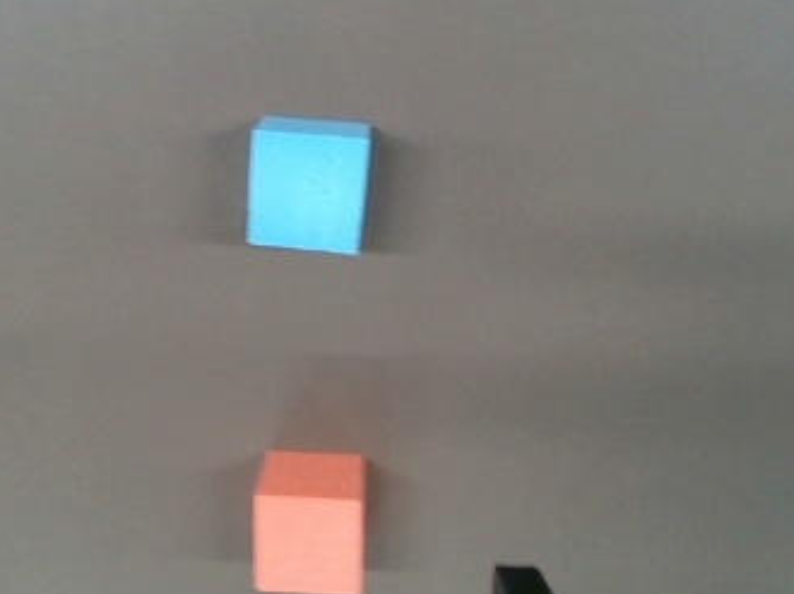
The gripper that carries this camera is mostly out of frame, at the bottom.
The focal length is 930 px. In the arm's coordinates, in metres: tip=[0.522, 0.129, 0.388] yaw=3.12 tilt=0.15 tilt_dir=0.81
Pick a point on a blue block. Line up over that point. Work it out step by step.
Blue block: pixel (309, 179)
Going straight down, the gripper lands at: (327, 219)
Error right in the picture ≈ -0.008 m
Error up in the picture ≈ 0.022 m
Picture right, in the arm's axes = (cos(yaw), sin(yaw)) = (cos(3.12), sin(3.12)) = (-1.000, 0.022)
Picture up, in the arm's axes = (-sin(yaw), cos(yaw)) = (-0.022, -1.000)
Move = error right × picture right + error up × picture up = -0.008 × (-1.000, 0.022) + 0.022 × (-0.022, -1.000) = (0.008, -0.022) m
Goal = tip + move = (0.522, 0.129) + (0.008, -0.022) = (0.530, 0.107) m
Length of the move = √(0.008² + (-0.022)²) = 0.023 m
Already lined up (within 0.02 m)? 0.023 ≥ 0.02, so no
